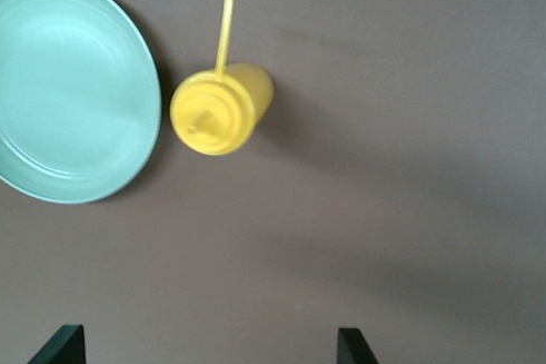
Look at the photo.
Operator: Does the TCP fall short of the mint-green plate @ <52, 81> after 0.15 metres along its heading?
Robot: Yes
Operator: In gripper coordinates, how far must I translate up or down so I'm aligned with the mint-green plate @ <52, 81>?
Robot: Up: 0.123 metres
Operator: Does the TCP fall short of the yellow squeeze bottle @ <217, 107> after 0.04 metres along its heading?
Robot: Yes
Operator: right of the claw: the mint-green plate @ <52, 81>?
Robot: No
